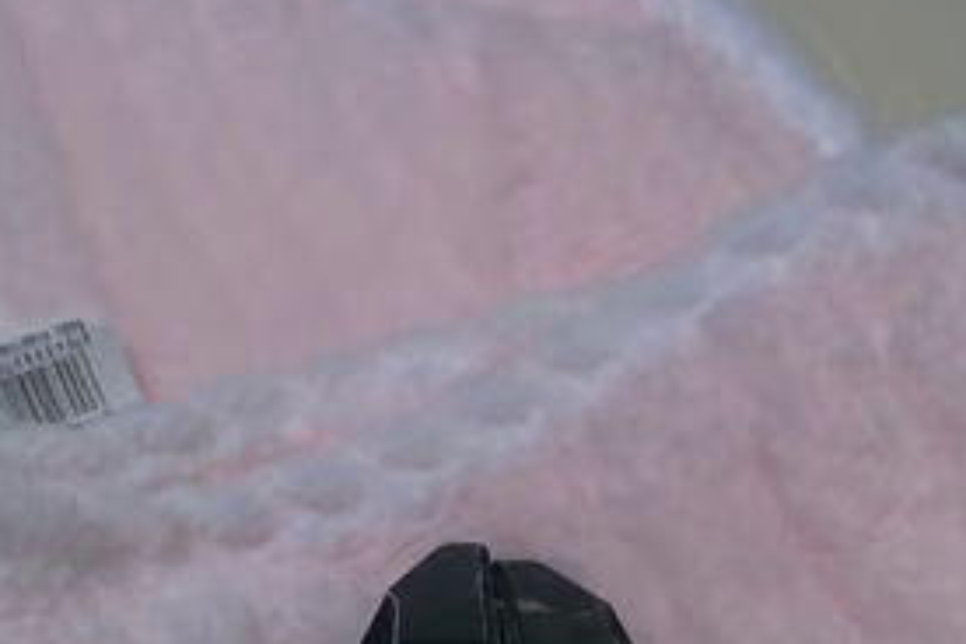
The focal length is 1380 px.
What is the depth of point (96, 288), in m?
0.192
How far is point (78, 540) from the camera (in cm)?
16.5
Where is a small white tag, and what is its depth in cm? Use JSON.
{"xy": [12, 386], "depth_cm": 18.1}
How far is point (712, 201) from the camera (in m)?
0.197
